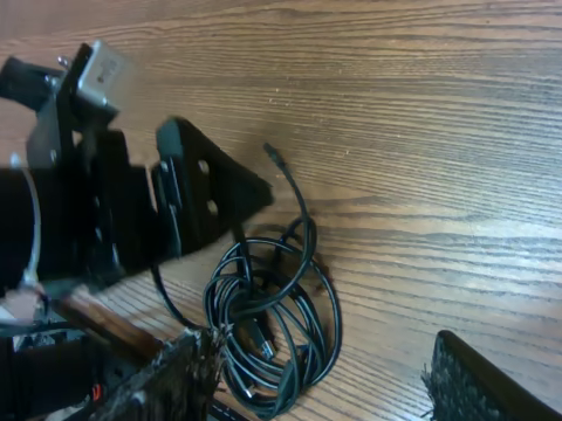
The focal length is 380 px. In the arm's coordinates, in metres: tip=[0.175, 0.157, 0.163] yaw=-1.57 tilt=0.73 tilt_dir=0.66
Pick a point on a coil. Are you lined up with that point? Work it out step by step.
Coil: pixel (274, 339)
Spot straight below the gripper: (458, 293)
Offset right in the picture ≈ -0.150 m
Offset up in the picture ≈ -0.046 m
Picture right, in the arm's axes = (cos(yaw), sin(yaw)) = (cos(-1.57), sin(-1.57)) = (0.001, -1.000)
Picture up, in the arm's axes = (-sin(yaw), cos(yaw)) = (1.000, 0.001)
Move = offset right × picture right + offset up × picture up = -0.150 × (0.001, -1.000) + (-0.046) × (1.000, 0.001) = (-0.046, 0.150) m
New position = tip + move = (0.175, 0.157) + (-0.046, 0.150) = (0.129, 0.307) m
Distance to move = √((-0.046)² + 0.150²) = 0.157 m
Lined up (within 0.02 m)? 0.157 ≥ 0.02, so no
